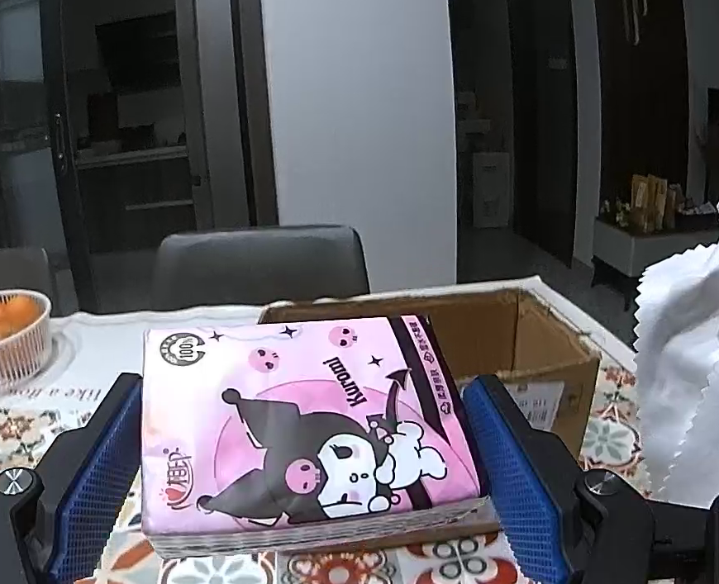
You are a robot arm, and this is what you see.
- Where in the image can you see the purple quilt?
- I can't answer that: there isn't a purple quilt in the photo.
